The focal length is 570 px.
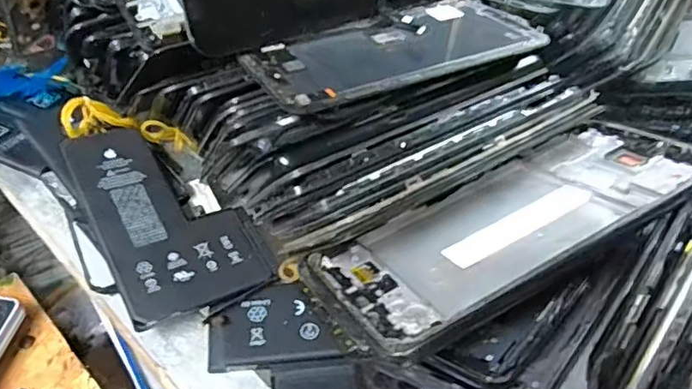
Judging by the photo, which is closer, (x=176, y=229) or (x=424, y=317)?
(x=424, y=317)

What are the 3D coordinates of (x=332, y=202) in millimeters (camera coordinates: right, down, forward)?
(-5, 3, 219)

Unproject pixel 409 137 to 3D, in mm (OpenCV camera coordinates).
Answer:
(27, -25, 244)

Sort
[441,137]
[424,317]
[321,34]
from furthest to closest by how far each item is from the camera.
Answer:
[321,34]
[441,137]
[424,317]

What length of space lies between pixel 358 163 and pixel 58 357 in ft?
1.19

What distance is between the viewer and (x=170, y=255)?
0.24 m

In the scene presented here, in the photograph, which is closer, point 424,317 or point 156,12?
point 424,317

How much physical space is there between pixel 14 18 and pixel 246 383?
244mm

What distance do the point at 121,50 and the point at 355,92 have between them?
12.6 centimetres

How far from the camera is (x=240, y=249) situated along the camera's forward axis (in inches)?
10.13

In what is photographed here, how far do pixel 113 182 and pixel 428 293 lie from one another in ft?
0.50

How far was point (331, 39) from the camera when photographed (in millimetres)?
276

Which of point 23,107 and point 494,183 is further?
point 23,107

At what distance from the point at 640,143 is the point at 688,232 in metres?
0.05

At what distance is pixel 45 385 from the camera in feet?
1.47

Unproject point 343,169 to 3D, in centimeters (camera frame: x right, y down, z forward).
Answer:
(-0.1, -1.0, 23.0)

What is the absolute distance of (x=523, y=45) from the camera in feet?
0.88

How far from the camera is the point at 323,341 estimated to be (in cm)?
23.6

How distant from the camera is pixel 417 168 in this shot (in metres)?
0.23

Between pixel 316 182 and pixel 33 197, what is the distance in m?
0.15

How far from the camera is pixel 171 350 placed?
23.4 cm

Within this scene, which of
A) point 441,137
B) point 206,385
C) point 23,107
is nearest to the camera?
point 206,385

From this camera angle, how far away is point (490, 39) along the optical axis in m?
0.28
